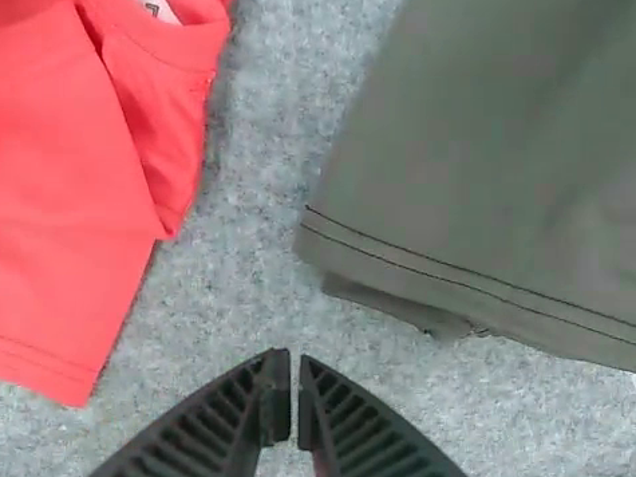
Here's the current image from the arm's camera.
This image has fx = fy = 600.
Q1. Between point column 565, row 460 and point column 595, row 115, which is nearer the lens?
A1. Point column 595, row 115.

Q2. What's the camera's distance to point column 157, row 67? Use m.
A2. 0.210 m.

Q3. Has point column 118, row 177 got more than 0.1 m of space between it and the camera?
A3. Yes.

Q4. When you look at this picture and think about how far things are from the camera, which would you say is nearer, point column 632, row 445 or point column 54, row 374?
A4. Point column 54, row 374.

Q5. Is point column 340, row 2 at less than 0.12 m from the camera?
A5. No.

